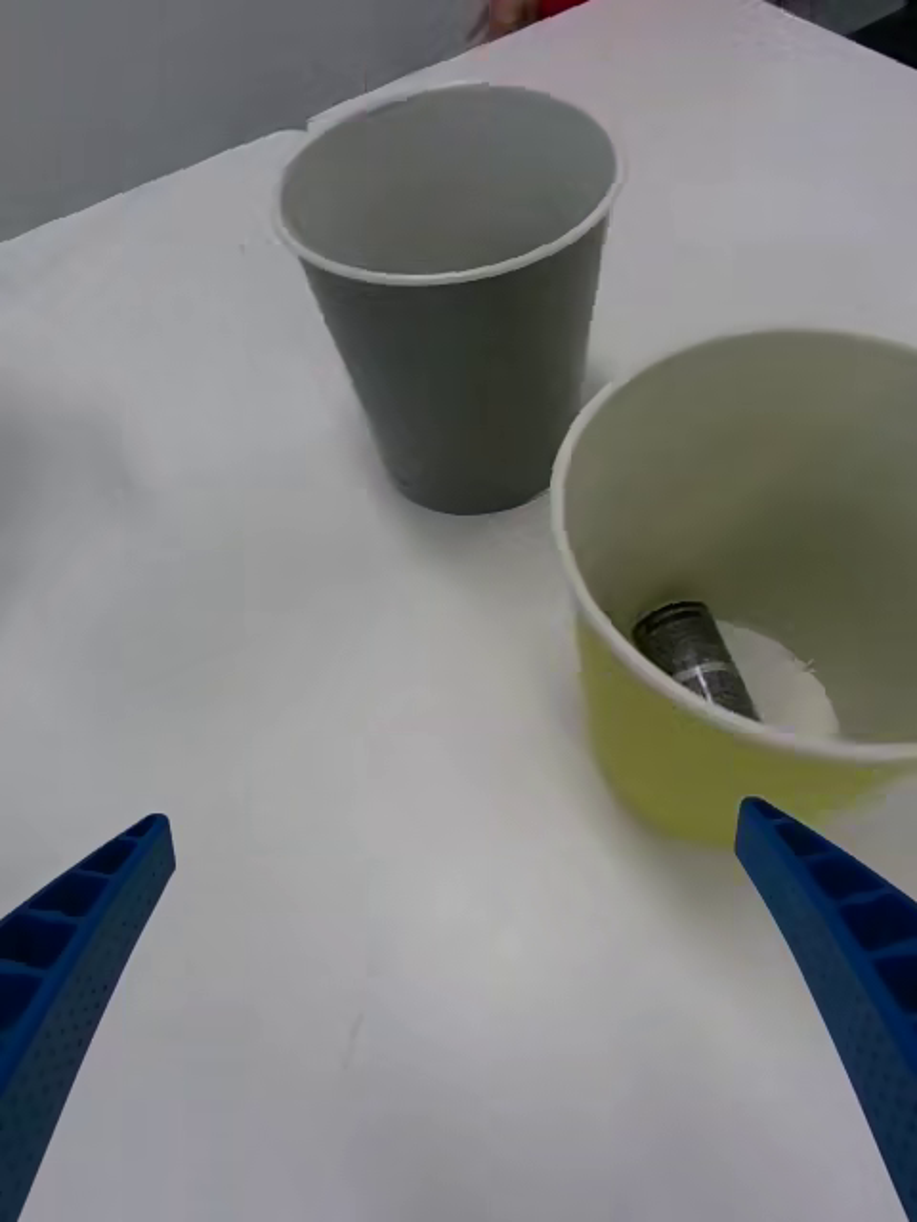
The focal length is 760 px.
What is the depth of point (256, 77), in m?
1.133
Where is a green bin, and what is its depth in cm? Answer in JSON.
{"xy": [669, 766], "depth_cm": 32.8}
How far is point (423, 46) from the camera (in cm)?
126.4
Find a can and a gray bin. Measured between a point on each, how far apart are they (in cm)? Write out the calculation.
Can: pixel (690, 653), depth ~ 44.0 cm
Gray bin: pixel (461, 384), depth ~ 44.7 cm
Offset in the image plane ~ 20.9 cm
Depth offset = 44.7 - 44.0 = 0.7 cm
Straight-line distance = sqrt(offset in the image plane**2 + depth offset**2) = sqrt(20.9**2 + 0.7**2) = 20.9 cm
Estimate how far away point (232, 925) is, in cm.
43.9
